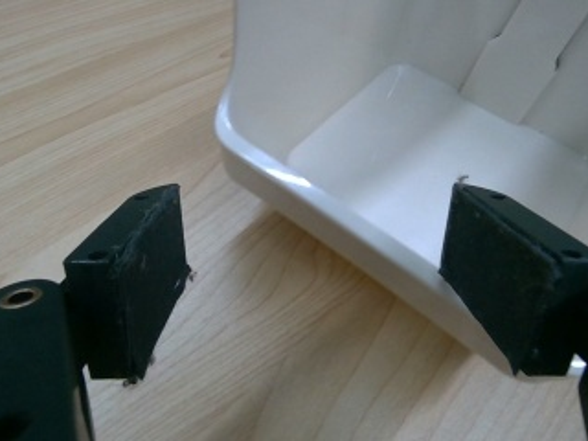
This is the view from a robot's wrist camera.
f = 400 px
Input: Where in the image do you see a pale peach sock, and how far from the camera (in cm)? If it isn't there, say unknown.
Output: unknown
Input: If you measured from the camera, how much farther would the spot at pixel column 576, row 320 be than the spot at pixel column 41, row 403 (cm)?
Output: Roughly 2.4 cm
Input: How far apart are the spot at pixel column 100, row 96 and the empty white drawer @ column 414, row 146 in real space, point to point (cm)? If it isn't there, say unknown.
Output: Roughly 17.0 cm
Input: between the spot at pixel column 339, row 368 and the spot at pixel column 4, row 157 which is further from camera
Output: The spot at pixel column 4, row 157
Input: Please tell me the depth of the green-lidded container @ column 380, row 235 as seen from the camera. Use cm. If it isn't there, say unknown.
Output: unknown
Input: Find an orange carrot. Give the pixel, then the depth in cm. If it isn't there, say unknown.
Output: unknown
